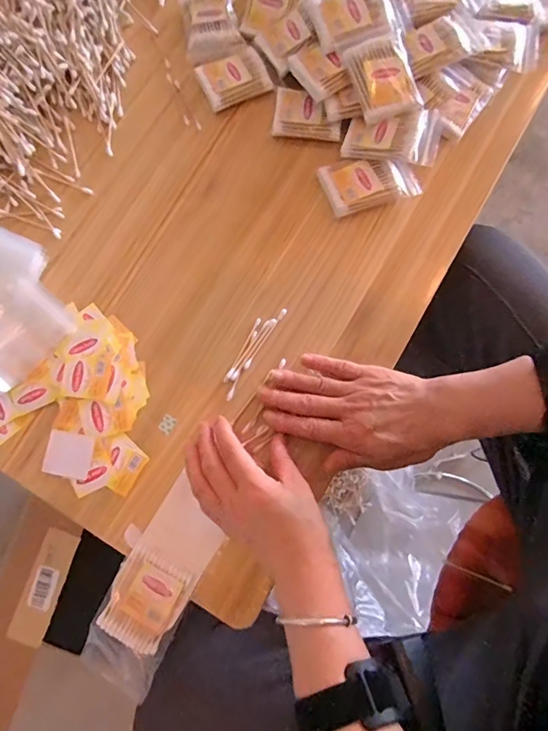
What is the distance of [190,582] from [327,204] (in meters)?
0.406

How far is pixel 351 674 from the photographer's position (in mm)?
295

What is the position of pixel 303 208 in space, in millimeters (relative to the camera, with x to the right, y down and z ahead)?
(32, -172, 480)

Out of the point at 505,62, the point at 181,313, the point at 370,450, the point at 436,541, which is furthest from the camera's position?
the point at 436,541

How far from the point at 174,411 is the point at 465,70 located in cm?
50.0

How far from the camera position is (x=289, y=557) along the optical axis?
0.343 meters

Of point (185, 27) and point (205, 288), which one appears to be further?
point (185, 27)

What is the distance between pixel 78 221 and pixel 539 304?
0.514 meters

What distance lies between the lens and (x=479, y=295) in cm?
49.6

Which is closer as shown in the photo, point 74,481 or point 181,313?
point 74,481

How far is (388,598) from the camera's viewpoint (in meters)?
0.772

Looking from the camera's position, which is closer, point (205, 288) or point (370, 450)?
point (370, 450)

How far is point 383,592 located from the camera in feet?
2.570

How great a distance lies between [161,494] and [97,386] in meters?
0.122

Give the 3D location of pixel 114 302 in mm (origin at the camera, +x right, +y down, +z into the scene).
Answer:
(-169, -66, 458)

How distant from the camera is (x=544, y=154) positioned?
3.847 feet

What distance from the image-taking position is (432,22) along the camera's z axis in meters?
0.497

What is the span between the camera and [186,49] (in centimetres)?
51.5

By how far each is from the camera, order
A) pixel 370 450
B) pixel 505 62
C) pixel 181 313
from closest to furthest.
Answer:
1. pixel 370 450
2. pixel 181 313
3. pixel 505 62

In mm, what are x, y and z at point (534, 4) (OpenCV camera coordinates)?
(323, -448, 551)

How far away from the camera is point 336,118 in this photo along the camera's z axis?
19.09 inches

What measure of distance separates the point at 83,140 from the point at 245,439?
1.277 ft

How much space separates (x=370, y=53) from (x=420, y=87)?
7.0 centimetres
